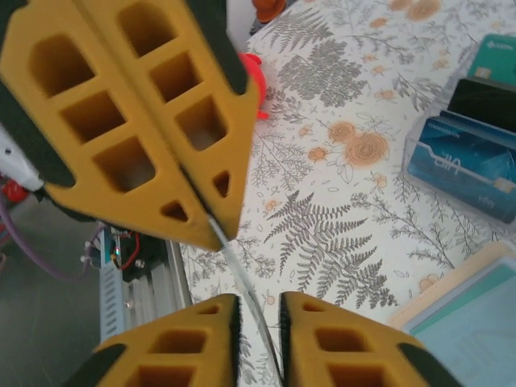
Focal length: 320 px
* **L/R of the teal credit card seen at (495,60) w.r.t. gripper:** Right.
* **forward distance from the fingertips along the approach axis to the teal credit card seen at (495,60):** 208 mm.
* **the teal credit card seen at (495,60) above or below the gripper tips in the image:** Above.
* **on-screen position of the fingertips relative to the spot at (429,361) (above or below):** Above.
